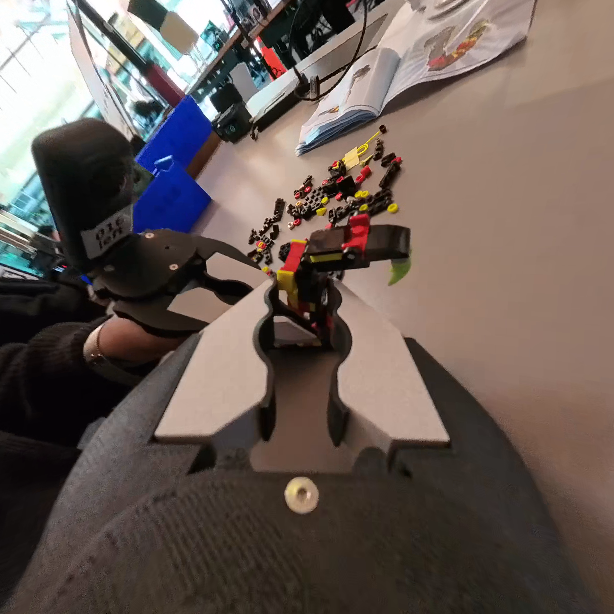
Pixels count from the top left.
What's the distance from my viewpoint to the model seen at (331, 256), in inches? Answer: 4.6 inches
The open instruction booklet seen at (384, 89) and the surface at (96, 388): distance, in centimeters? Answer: 44.9 centimeters
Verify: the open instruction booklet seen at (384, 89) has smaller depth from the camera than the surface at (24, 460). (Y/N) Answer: N
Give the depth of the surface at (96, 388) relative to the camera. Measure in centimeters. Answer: 26.7 centimeters
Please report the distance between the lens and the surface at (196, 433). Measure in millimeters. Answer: 64 millimeters
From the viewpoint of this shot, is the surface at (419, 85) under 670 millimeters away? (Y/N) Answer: Y
